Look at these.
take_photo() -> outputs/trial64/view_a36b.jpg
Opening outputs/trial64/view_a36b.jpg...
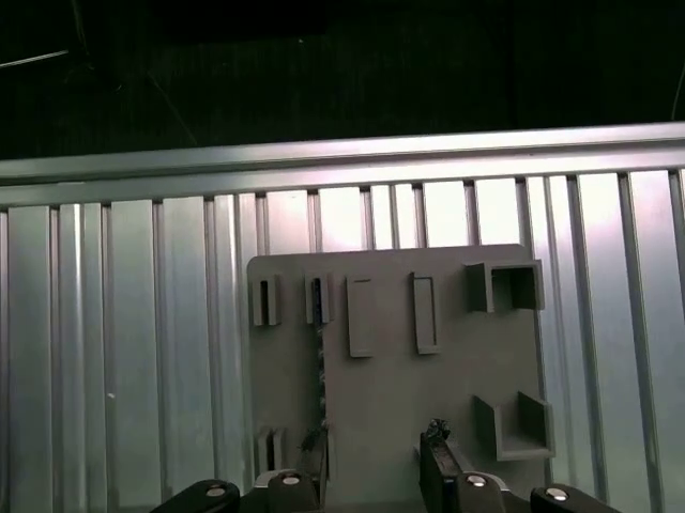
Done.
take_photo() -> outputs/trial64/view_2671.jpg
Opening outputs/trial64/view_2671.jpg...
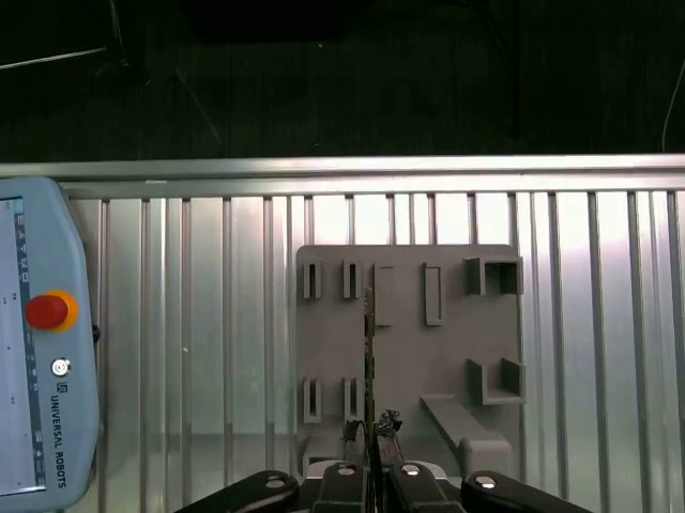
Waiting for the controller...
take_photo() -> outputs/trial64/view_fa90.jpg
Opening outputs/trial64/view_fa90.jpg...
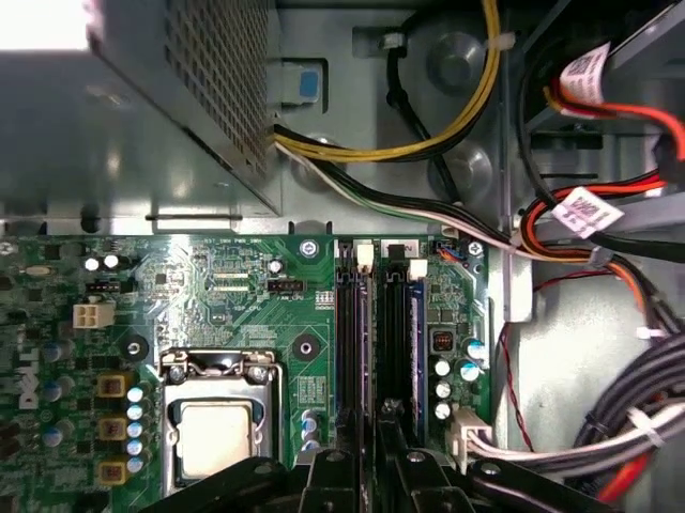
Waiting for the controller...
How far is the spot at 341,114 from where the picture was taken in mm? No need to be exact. 197
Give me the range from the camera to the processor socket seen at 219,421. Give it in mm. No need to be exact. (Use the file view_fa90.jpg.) 178
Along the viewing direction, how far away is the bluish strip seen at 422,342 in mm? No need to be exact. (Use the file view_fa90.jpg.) 165
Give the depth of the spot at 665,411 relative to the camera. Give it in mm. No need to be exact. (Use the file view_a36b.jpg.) 313
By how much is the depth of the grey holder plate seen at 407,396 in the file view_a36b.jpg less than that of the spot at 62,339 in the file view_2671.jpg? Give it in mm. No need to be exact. 60
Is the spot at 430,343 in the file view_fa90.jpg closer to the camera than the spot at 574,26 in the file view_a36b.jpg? Yes
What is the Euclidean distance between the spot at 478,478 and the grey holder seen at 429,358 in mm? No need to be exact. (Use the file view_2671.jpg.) 296
